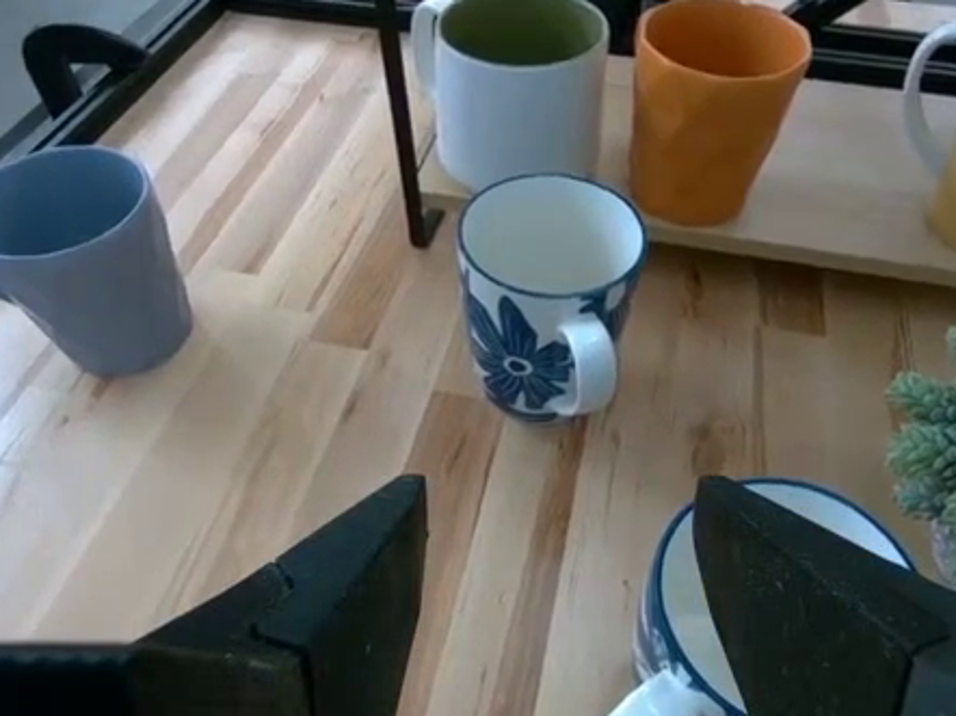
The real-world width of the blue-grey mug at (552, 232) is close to 7 cm.
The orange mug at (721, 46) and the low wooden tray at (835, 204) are 12 cm apart.
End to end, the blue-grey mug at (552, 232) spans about 12 cm.
